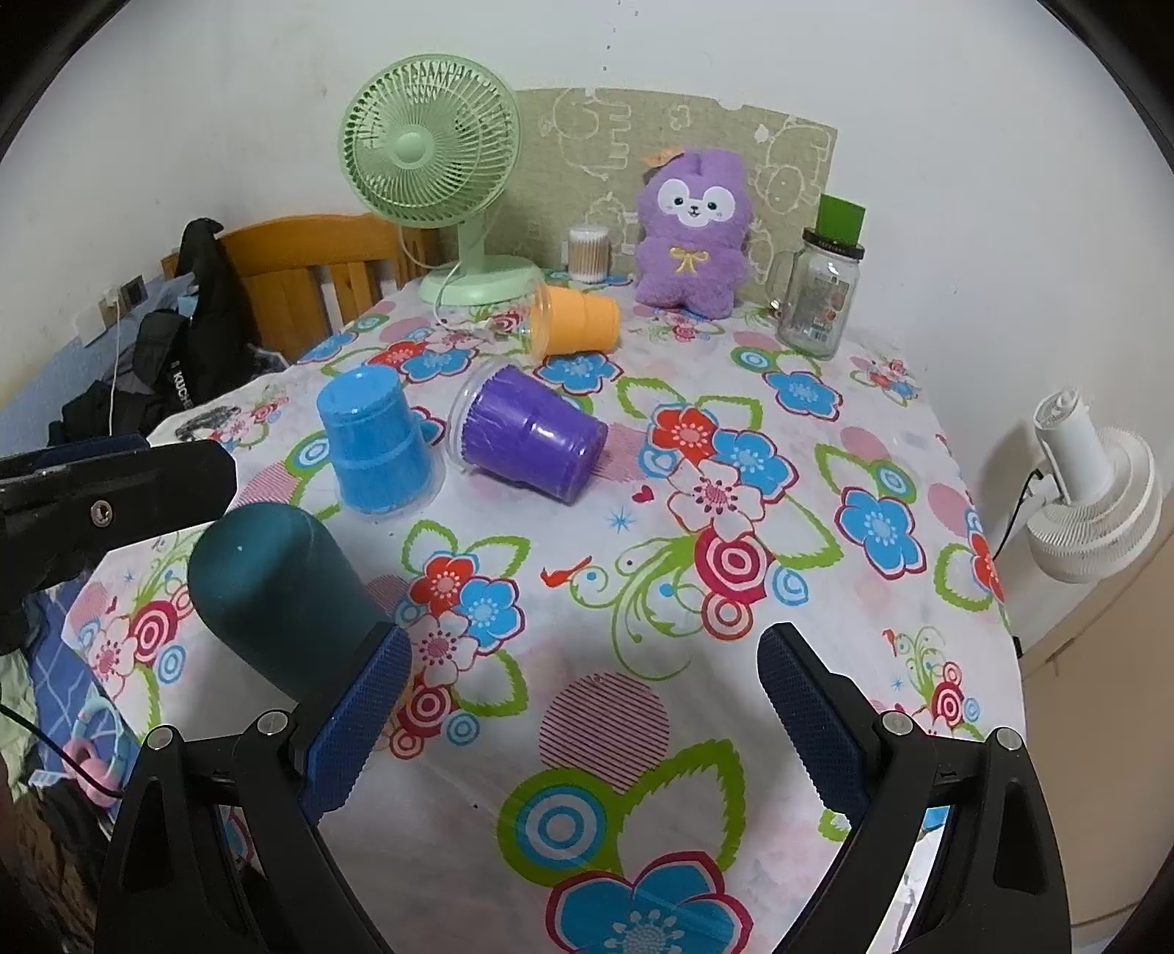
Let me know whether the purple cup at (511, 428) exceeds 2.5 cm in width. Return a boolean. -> True
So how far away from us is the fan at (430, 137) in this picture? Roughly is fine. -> 33 cm
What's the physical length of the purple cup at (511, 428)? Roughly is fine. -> 9 cm
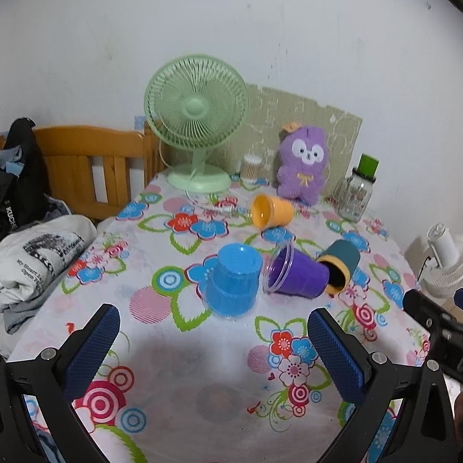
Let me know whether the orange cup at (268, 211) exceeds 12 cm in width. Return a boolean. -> False
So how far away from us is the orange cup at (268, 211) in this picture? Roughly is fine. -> 44 cm
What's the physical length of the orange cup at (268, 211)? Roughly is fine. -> 9 cm
